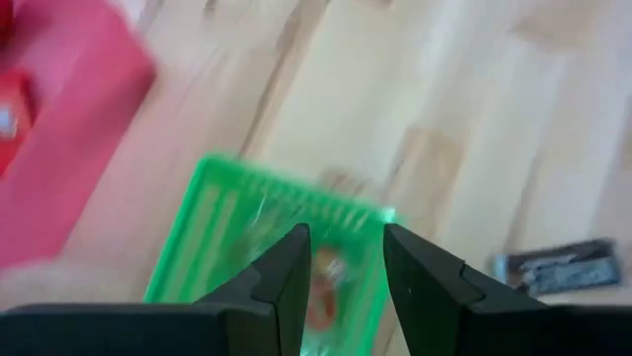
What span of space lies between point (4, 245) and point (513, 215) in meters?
0.305

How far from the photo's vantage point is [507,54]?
0.736ft

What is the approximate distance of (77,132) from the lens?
0.615ft

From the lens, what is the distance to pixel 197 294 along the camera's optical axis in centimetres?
19.3

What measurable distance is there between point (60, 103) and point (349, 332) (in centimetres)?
19.6

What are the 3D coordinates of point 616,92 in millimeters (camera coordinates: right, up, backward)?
(204, 60, -217)

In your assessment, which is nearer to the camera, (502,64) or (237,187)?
(237,187)

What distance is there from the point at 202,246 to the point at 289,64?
0.455 feet

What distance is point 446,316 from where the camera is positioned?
6.4cm

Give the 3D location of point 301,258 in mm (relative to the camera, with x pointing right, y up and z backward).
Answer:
(-4, -20, -81)

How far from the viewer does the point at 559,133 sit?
0.705ft

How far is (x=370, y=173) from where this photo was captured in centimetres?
21.8

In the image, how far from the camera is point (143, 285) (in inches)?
8.47

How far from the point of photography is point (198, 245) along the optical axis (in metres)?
0.181

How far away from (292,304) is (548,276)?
7.65 inches

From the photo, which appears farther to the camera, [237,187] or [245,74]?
[245,74]

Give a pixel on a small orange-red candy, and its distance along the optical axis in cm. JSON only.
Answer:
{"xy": [321, 288], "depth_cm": 18.9}

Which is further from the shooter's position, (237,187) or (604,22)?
(604,22)
